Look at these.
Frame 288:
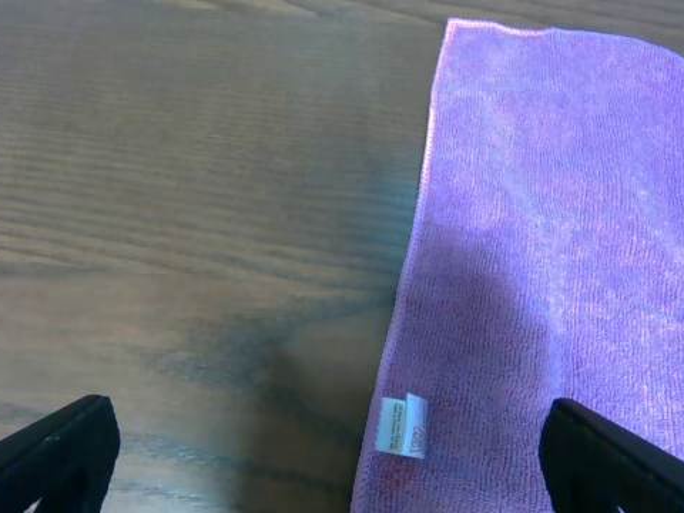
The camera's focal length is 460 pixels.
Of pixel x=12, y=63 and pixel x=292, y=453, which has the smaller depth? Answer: Pixel x=292, y=453
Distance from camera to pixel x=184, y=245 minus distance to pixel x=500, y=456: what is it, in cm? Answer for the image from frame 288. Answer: ~3.1 centimeters
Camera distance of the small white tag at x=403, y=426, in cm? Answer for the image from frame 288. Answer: ~18.7 centimeters
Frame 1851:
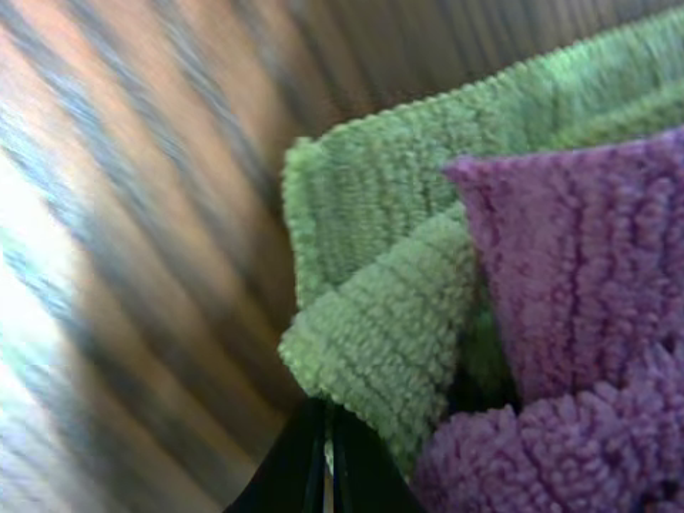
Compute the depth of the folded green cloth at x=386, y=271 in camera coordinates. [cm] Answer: ~9.3 centimeters
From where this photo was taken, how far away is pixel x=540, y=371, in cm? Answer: ~9.5 centimeters
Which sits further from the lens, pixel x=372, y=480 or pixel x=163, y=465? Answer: Pixel x=163, y=465
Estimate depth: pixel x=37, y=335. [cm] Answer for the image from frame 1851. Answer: ~7.5 centimeters
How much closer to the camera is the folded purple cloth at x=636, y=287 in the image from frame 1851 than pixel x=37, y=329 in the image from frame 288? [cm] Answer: 10.4 centimeters
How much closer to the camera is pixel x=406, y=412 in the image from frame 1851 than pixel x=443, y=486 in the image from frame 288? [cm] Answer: 9.0 centimeters
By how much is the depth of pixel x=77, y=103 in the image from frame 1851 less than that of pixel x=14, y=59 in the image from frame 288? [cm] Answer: 19.0 centimeters
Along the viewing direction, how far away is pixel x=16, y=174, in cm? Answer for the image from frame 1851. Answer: ~6.9 centimeters
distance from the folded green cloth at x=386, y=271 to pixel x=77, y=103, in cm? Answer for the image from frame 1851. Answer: ~6.1 centimeters
